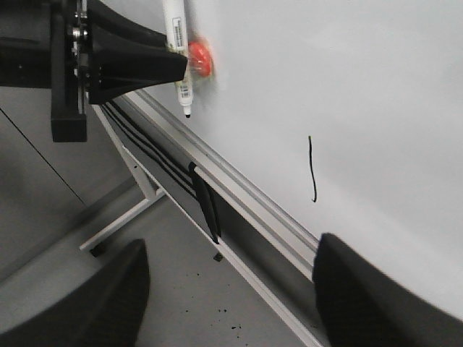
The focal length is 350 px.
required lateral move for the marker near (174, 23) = Left
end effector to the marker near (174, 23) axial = 6.9 inches
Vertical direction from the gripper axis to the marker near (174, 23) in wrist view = Up
